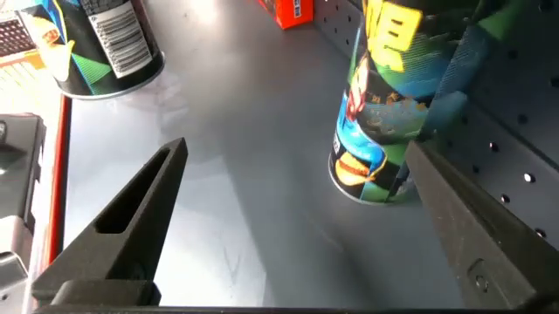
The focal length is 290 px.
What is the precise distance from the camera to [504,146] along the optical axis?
15.4 cm

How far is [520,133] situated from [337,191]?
0.361 ft

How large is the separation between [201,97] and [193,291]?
182 millimetres

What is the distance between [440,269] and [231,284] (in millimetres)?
129

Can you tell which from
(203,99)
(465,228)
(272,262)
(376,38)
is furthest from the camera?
(203,99)

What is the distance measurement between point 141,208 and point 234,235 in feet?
0.397

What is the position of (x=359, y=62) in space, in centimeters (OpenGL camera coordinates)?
(3.8, 4.5, -13.5)

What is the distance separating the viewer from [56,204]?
0.734ft

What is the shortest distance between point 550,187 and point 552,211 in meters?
0.013

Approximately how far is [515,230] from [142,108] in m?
0.293

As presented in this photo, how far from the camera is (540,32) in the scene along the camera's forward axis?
0.416ft

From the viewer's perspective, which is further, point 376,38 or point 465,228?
point 376,38

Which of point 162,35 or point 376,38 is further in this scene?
point 162,35

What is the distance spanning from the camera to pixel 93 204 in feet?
0.721

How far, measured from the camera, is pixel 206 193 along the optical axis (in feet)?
0.713

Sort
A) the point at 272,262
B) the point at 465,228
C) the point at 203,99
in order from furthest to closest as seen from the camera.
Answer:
the point at 203,99 > the point at 272,262 > the point at 465,228

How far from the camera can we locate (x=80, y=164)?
0.244 meters

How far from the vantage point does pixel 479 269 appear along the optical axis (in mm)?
78

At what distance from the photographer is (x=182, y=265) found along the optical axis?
187 millimetres

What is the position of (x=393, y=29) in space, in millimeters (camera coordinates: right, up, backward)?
(43, 48, -107)

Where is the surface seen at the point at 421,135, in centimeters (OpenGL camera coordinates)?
(7.2, 1.1, -14.3)

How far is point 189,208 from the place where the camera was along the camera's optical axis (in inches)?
8.33

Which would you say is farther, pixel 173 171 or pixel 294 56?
pixel 294 56
